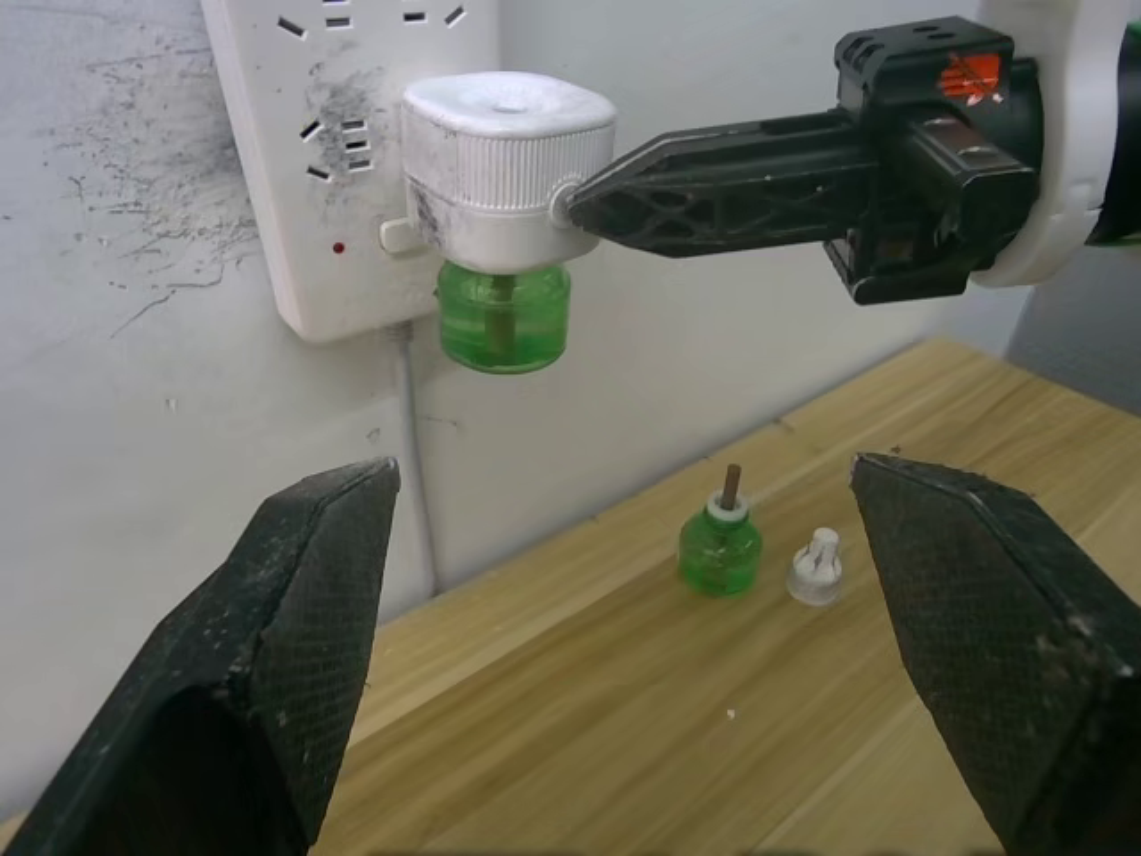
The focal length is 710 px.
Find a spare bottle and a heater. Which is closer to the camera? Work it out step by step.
Spare bottle: at (722, 541), depth ≈ 36.9 cm
Heater: at (503, 159), depth ≈ 17.6 cm
Compare the depths: 17.6 < 36.9
Closer: heater
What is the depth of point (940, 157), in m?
0.13
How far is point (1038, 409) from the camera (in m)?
0.52
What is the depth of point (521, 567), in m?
0.40
